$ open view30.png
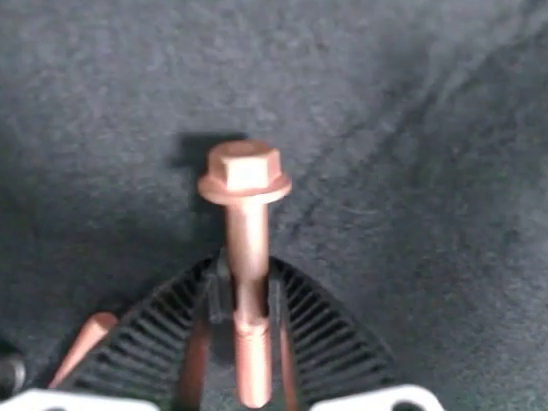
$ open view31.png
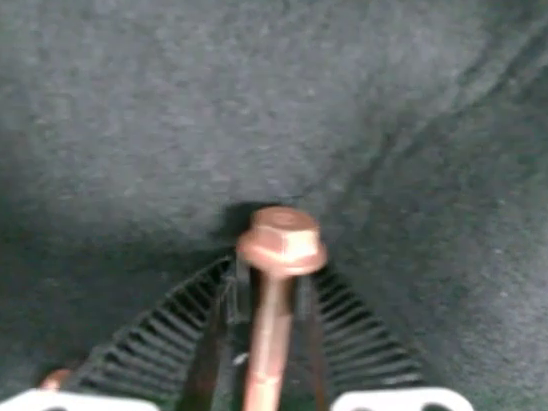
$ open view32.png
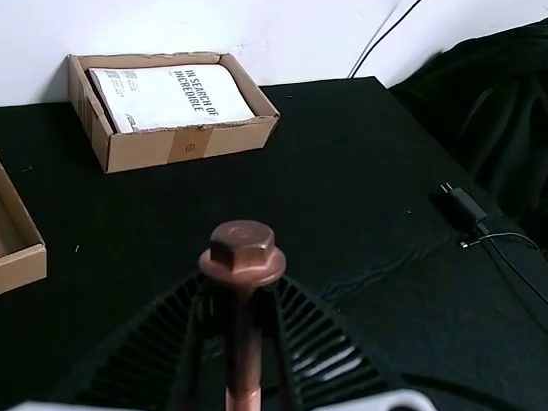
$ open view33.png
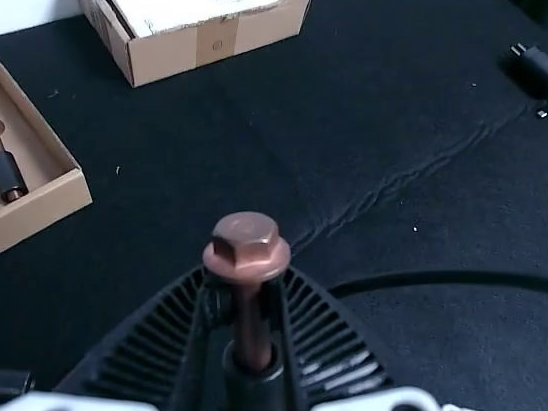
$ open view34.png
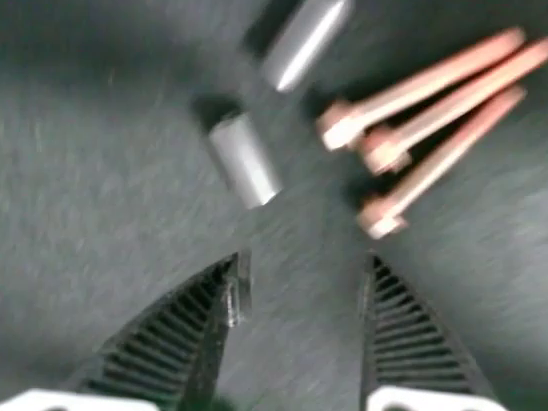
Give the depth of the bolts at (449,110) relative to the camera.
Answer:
The distance between the camera and the bolts at (449,110) comes out to 16.5 centimetres.
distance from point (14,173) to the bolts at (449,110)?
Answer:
The Euclidean distance from point (14,173) to the bolts at (449,110) measures 17.2 centimetres.
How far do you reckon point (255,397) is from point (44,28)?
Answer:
Point (44,28) lies at a distance from point (255,397) of about 19.6 centimetres.
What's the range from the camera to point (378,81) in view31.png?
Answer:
The camera sees point (378,81) in view31.png at a depth of 9.6 centimetres.
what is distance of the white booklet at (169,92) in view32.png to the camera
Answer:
Measured from the camera, the white booklet at (169,92) in view32.png is 42.0 centimetres away.
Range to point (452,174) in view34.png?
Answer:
The z-distance from the camera to point (452,174) in view34.png is 18.4 centimetres.
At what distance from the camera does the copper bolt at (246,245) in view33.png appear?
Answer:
Measured from the camera, the copper bolt at (246,245) in view33.png is 10.9 centimetres away.
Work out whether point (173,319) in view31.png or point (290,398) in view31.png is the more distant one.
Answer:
Between point (173,319) in view31.png and point (290,398) in view31.png, the one lying at greater depth is point (290,398) in view31.png.
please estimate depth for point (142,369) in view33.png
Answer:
Point (142,369) in view33.png sits 8.6 centimetres from the camera.
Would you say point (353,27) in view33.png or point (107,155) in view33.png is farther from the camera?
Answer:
In terms of distance to the camera, between point (353,27) in view33.png and point (107,155) in view33.png the larger belongs to point (353,27) in view33.png.
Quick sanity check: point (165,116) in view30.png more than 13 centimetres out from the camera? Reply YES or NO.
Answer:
NO
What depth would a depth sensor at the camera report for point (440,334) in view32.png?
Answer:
The photo places point (440,334) in view32.png at a depth of 42.5 centimetres.
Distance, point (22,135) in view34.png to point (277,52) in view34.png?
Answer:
distance from point (22,135) in view34.png to point (277,52) in view34.png is roughly 10.5 centimetres
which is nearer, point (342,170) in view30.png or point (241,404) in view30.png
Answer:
Comparing point (342,170) in view30.png with point (241,404) in view30.png, the nearer to the camera is point (342,170) in view30.png.
